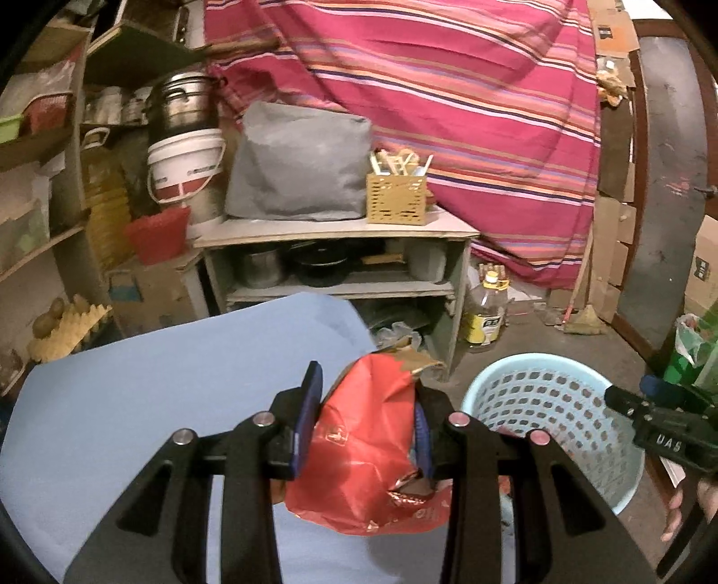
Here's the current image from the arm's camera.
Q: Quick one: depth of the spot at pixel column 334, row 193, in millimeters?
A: About 710 millimeters.
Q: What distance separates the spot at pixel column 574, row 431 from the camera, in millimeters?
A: About 280 millimeters.
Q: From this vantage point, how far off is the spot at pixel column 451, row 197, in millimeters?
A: About 975 millimeters.
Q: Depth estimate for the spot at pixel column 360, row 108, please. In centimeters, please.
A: About 82.4 centimeters.
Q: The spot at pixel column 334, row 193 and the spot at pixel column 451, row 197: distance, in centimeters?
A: About 50.5 centimeters.
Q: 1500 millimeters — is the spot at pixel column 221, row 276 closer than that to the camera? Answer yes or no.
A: Yes.
